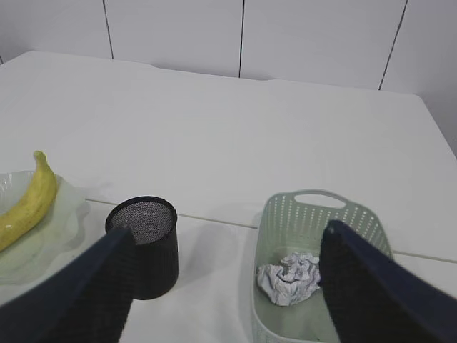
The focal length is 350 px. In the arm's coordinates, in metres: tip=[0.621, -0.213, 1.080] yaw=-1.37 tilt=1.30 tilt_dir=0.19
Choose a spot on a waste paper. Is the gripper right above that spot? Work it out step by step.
Waste paper: at (290, 279)
Where the gripper would land: below the image
Offset right in the image ≈ 0.093 m
Offset up in the image ≈ 0.156 m
Image right, in the arm's axes = (cos(yaw), sin(yaw)) = (cos(-1.37), sin(-1.37)) = (0.199, -0.980)
Image up, in the arm's axes = (-sin(yaw), cos(yaw)) = (0.980, 0.199)
Move = offset right × image right + offset up × image up = 0.093 × (0.199, -0.980) + 0.156 × (0.980, 0.199) = (0.171, -0.060) m
Goal = tip + move = (0.621, -0.213) + (0.171, -0.060) = (0.792, -0.273) m
Distance to move = √(0.171² + (-0.060)²) = 0.181 m
Lined up (within 0.02 m)? 0.181 ≥ 0.02, so no
